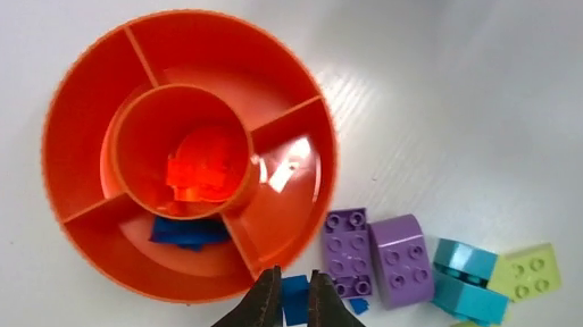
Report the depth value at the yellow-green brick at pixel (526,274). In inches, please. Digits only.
12.7
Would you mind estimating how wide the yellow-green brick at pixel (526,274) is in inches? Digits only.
1.3
